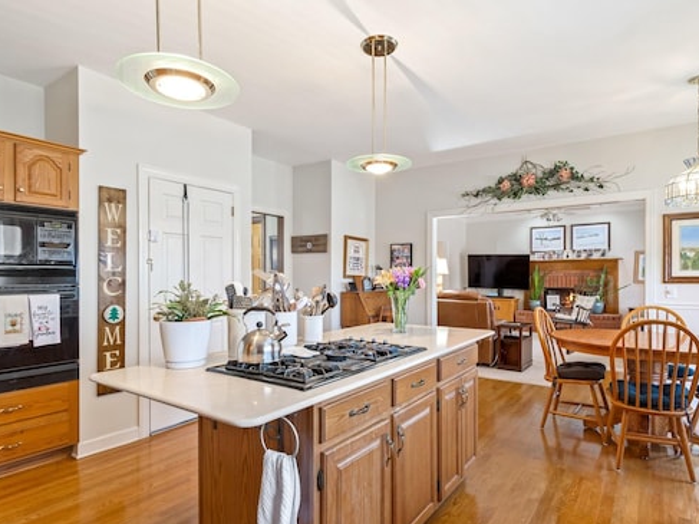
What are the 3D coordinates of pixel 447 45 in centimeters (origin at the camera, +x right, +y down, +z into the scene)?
(62, -136, 271)

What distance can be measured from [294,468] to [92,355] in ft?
7.79

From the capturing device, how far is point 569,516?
215 centimetres

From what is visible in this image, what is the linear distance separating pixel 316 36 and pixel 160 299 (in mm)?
2266

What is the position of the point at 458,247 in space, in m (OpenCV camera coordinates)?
(2.58, -0.33, 10.04)

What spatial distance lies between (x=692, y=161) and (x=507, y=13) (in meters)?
2.17

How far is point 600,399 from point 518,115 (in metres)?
2.87

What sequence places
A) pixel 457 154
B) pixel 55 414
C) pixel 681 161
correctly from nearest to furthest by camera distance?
1. pixel 55 414
2. pixel 681 161
3. pixel 457 154

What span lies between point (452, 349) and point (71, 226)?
2588 mm

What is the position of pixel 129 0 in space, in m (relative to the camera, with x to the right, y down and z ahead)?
(-1.16, -1.38, 2.32)

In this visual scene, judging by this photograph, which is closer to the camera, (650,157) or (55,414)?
(55,414)

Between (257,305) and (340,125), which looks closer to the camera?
(257,305)

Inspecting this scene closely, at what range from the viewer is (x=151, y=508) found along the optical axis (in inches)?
89.9

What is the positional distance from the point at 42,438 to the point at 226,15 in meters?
2.83

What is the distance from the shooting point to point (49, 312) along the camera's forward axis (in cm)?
278

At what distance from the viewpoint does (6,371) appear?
2640 mm

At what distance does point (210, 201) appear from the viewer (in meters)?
3.85

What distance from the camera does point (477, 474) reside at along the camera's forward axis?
261cm

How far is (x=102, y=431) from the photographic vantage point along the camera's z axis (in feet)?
9.99

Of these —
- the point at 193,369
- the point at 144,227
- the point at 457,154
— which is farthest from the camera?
the point at 457,154

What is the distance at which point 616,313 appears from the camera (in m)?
8.56

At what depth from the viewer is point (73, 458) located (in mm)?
2909

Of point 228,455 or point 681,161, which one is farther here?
point 681,161
